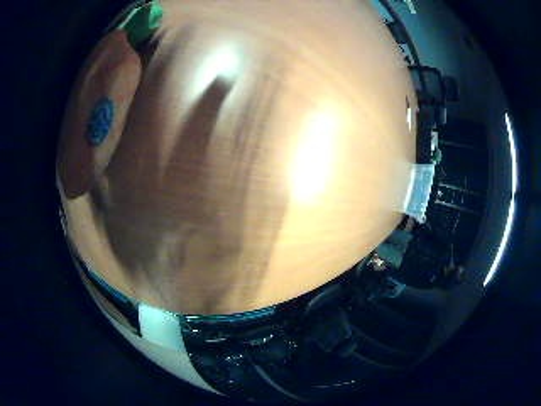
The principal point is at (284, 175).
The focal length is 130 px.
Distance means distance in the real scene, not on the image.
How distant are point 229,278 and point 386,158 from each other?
0.411m

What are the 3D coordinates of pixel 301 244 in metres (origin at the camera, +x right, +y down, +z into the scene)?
(0.022, 0.102, 0.167)

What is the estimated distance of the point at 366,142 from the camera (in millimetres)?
207

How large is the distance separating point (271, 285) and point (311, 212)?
13.5 centimetres

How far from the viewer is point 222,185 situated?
10.0 cm

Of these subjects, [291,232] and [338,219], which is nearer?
[291,232]

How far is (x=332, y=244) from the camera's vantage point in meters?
0.213

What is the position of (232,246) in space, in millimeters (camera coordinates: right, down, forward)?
(-56, 75, 114)

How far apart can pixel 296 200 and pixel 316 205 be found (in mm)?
37

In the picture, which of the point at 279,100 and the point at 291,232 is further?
the point at 291,232

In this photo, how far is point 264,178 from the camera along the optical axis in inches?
4.70

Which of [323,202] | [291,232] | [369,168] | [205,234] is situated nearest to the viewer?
[205,234]

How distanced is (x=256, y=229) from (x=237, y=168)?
0.219ft

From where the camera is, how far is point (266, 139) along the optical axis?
0.113m

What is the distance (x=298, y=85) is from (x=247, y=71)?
0.055 meters

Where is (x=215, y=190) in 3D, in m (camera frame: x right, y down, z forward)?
(-0.060, 0.014, 0.098)

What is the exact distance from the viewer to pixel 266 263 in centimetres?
14.1

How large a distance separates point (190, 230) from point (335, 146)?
0.627 ft

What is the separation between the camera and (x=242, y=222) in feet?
0.380

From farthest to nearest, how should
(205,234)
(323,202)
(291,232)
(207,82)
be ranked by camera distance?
(323,202) → (291,232) → (205,234) → (207,82)

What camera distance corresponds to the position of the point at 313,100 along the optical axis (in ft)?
0.431

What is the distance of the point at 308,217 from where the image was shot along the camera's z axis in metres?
0.162

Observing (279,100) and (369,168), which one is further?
(369,168)
